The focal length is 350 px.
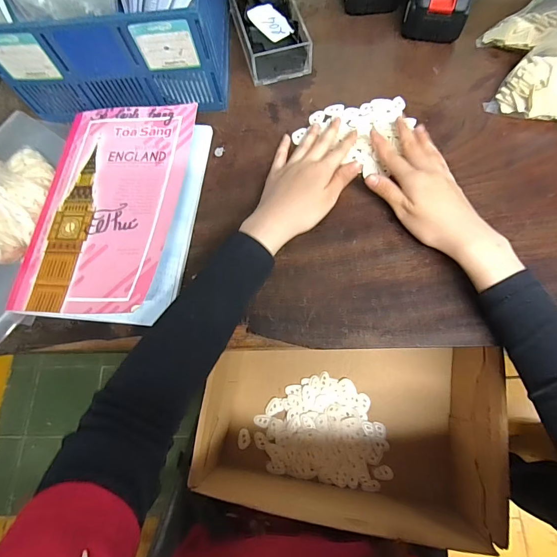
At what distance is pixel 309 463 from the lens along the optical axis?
0.480 metres

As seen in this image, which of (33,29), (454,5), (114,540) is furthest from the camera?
(454,5)

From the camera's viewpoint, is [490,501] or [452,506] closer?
[490,501]

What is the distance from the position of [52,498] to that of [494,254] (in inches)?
15.17

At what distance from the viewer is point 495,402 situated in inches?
15.37

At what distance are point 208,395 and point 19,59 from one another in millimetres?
423

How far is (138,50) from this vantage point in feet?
1.207

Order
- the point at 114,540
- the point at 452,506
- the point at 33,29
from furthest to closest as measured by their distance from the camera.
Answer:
the point at 452,506 > the point at 33,29 > the point at 114,540

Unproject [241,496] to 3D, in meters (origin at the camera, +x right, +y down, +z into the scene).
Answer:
(-0.042, 0.251, 0.411)

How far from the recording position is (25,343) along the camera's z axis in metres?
0.378

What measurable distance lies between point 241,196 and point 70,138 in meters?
0.222

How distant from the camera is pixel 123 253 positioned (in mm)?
357

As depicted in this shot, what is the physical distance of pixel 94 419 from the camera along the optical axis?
29.4cm

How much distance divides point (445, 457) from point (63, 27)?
67.9cm

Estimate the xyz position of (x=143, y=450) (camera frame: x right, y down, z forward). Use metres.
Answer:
(-0.107, 0.138, 0.287)

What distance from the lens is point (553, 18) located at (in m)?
0.435

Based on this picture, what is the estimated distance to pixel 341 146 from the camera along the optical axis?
403 mm

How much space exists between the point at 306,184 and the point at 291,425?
1.091ft

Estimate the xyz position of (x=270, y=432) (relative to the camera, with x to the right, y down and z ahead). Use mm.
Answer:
(-11, 217, 498)

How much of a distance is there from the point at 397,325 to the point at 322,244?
4.64 inches

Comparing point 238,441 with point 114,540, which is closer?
point 114,540

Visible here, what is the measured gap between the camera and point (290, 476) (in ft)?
1.582
